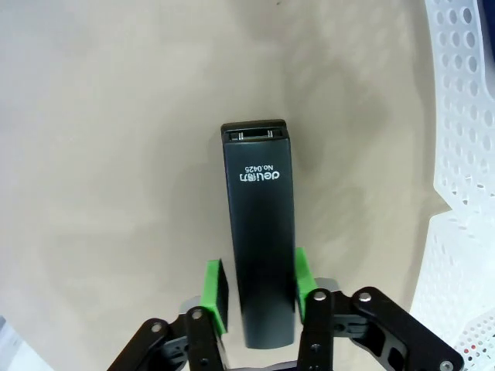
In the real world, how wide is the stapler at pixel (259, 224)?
Probably around 2.9 cm.
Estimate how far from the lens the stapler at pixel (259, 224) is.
Close to 13.0 cm.
